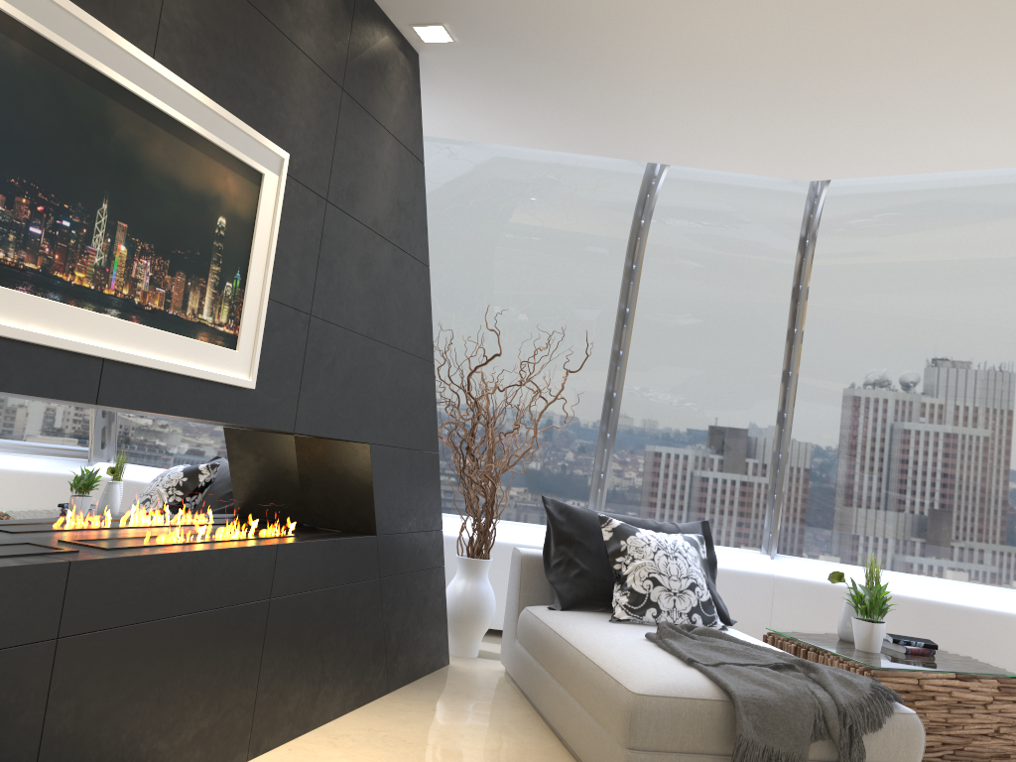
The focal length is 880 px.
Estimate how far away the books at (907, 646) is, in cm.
462.6
